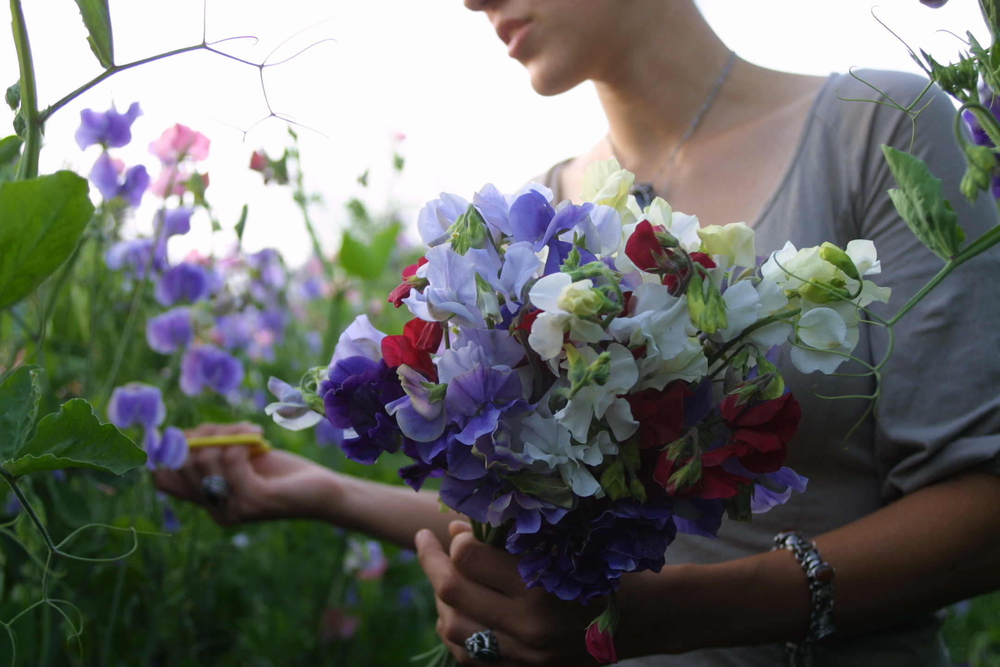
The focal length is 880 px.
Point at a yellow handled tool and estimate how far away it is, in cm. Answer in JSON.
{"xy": [233, 440], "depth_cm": 84.9}
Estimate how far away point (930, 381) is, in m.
0.666
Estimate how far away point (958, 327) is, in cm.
66.0
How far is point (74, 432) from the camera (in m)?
0.447
